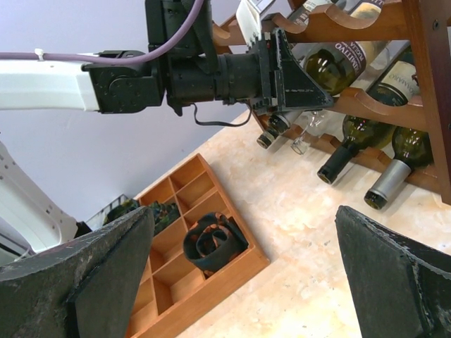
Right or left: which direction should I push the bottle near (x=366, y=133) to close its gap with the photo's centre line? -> Left
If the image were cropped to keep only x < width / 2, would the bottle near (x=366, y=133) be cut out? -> Yes
